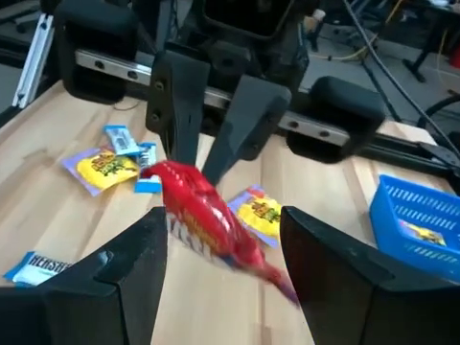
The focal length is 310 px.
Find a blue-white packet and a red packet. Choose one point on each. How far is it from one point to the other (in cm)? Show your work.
Blue-white packet: at (36, 268), depth ≈ 28.2 cm
Red packet: at (202, 223), depth ≈ 10.3 cm
Gap in the image plane ≈ 16.6 cm
Depth gap = 28.2 − 10.3 = 17.9 cm
Straight-line distance = √(gap in the image plane² + depth gap²) = √(16.6² + 17.9²) = 24.4 cm
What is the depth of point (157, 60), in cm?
15.9
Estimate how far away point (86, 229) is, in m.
0.336
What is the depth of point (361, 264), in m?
0.066
